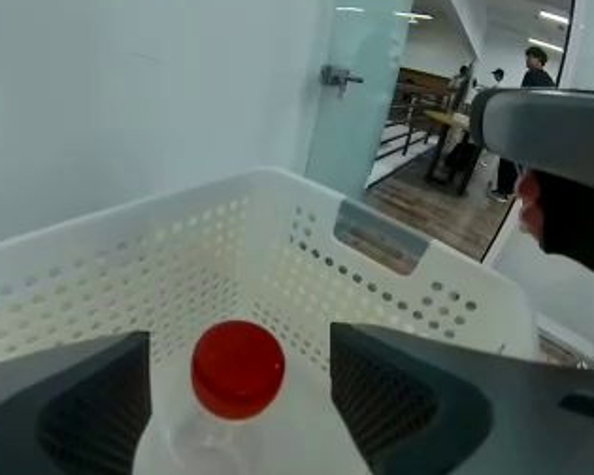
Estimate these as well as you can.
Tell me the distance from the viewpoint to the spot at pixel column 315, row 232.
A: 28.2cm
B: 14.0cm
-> A
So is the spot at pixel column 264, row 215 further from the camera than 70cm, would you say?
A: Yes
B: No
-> B
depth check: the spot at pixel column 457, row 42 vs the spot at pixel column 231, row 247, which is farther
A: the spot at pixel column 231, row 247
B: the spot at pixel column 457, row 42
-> B
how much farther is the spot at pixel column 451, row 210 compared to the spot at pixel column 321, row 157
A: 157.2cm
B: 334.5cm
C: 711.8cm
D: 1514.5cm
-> A
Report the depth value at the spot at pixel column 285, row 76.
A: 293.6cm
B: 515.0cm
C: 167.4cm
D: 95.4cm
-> D
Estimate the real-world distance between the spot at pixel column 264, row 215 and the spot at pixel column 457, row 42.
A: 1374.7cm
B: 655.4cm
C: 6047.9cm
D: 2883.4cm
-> B
